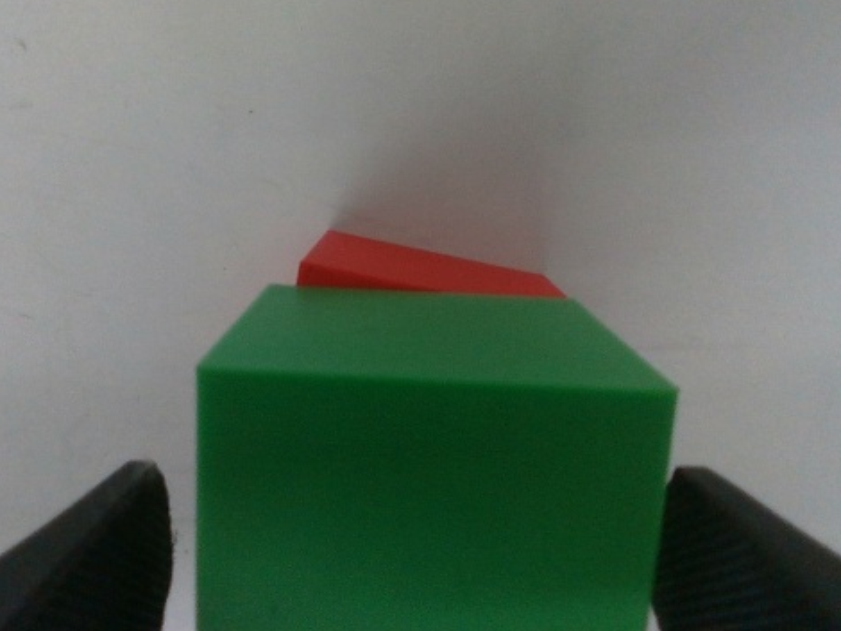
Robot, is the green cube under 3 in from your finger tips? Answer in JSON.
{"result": true}

